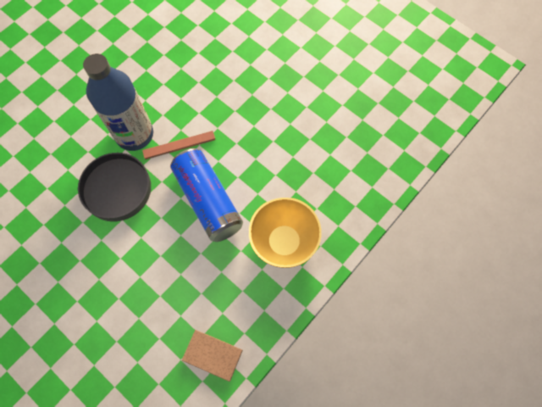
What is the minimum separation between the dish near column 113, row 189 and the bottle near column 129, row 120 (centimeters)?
1.3
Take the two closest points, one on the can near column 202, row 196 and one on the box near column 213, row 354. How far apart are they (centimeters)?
12.1
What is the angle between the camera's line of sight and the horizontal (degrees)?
70
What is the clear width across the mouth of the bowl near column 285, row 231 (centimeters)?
9.3
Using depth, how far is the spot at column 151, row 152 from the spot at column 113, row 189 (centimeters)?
8.0
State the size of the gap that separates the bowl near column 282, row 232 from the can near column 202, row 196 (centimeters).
1.5
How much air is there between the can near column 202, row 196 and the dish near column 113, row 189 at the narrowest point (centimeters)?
3.5
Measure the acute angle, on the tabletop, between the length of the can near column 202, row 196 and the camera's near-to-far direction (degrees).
29
